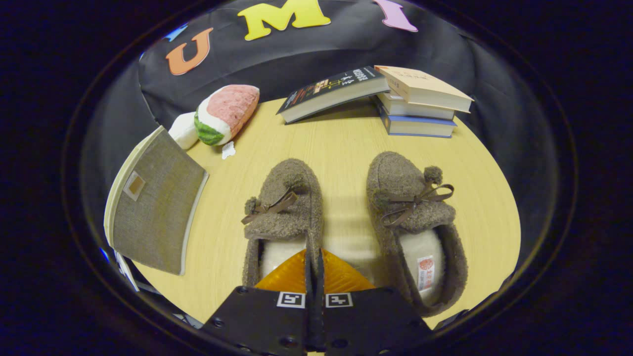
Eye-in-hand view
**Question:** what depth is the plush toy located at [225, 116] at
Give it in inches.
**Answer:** It's 12.1 inches away.

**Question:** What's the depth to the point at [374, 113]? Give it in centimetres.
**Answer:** It's about 35.1 centimetres away.

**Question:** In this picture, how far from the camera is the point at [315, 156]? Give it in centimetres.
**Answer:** The depth is 28.3 centimetres.

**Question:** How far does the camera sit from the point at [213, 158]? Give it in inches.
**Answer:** Looks like 13.6 inches.

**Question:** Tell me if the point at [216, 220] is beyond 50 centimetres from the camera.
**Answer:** no

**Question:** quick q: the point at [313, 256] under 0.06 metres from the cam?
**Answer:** no

